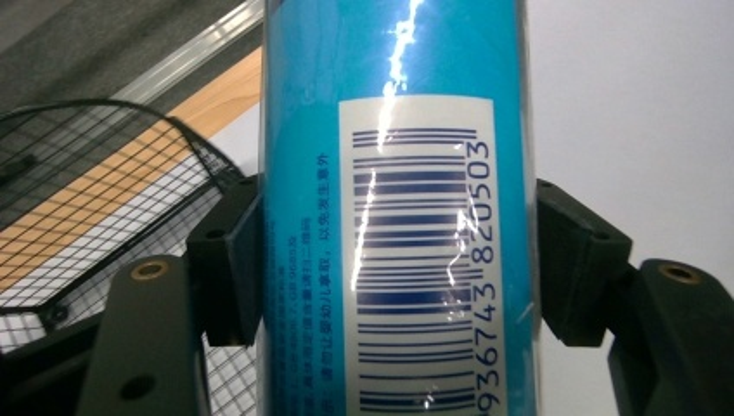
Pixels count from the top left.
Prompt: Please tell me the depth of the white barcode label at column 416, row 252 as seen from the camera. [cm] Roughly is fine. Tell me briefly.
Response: Close to 6 centimetres.

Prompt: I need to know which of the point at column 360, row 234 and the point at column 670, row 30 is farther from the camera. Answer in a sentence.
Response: That's the point at column 670, row 30.

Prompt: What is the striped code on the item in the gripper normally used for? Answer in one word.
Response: Scanning

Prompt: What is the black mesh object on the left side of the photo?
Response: A wire basket

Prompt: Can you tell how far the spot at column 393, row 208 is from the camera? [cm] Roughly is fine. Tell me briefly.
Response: About 7 centimetres.

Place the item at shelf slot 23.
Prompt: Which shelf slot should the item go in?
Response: The item should go in shelf slot 23.

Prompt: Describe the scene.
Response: A black gripper is around a shiny blue package that has a barcode and some Chinese text on it. A black wire mesh basket is on the left, and a plain white surface is on the right. A strip of light wood and a grey area show in the upper left.

